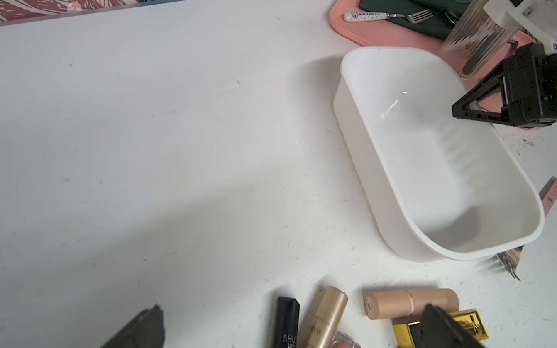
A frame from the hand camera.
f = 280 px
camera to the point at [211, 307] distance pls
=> The camera is 239 millimeters from the point at [211, 307].
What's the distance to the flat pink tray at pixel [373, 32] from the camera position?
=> Looks like 460 millimeters.
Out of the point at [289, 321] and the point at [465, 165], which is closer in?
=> The point at [289, 321], it seems.
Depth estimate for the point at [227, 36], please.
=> About 398 millimeters from the camera.
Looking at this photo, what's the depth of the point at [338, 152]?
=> Depth: 332 millimeters.
